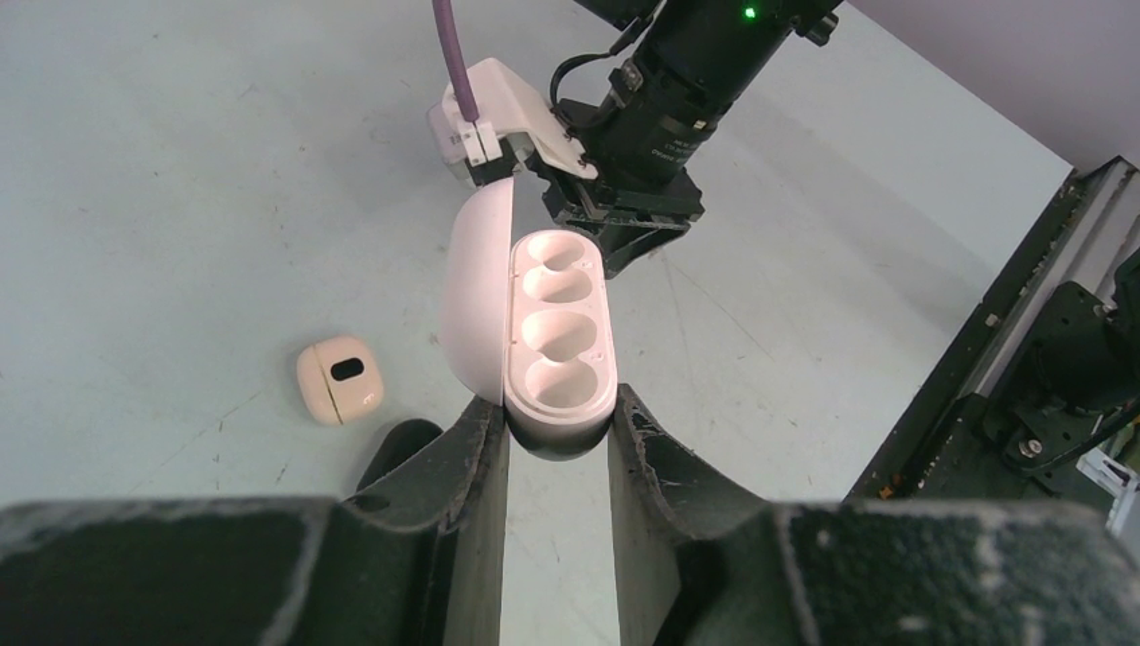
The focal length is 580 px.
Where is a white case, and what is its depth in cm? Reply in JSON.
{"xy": [524, 326], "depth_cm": 12.4}
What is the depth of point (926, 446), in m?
0.425
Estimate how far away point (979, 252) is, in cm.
51.3
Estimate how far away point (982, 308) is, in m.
0.490
